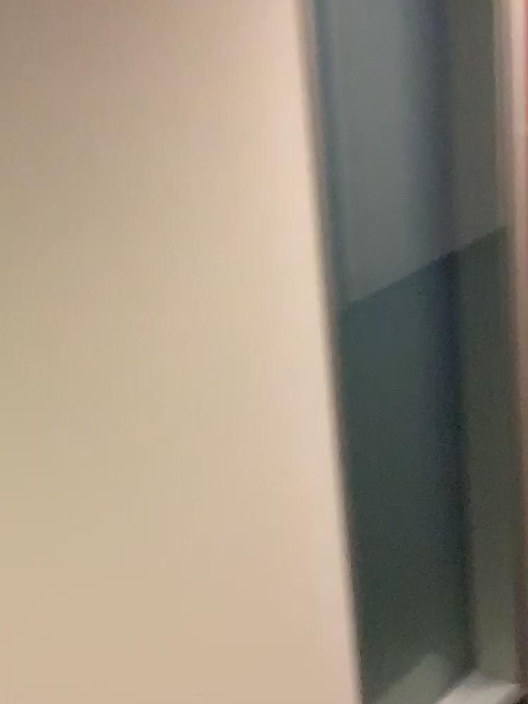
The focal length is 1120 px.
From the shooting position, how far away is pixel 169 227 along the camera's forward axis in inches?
47.5

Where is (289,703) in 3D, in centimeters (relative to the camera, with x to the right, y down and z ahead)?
(3, 47, 154)

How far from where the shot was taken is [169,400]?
1.25m

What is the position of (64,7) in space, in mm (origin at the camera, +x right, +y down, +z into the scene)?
(-190, -330, 1047)

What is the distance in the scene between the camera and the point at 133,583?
1255 mm

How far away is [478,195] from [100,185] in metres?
0.82

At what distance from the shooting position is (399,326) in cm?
182

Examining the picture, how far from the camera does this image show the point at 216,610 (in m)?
1.38

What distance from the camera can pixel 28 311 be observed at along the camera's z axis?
3.54ft

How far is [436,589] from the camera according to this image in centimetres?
200

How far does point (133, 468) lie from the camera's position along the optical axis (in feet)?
4.02

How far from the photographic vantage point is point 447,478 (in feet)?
6.41

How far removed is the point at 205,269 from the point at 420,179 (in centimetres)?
63

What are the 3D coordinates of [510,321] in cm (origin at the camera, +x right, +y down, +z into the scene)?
(39, -5, 185)
